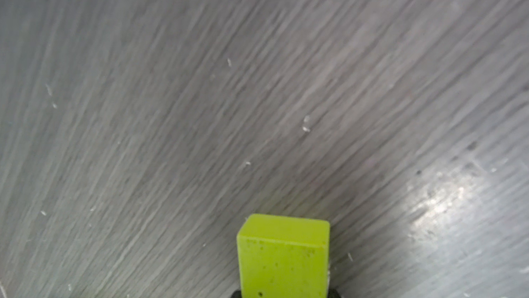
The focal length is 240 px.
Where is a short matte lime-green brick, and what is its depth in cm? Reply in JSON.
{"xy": [282, 244], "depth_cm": 7.3}
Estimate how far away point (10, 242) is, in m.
0.131
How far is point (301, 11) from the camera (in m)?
0.067
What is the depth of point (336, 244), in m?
0.086
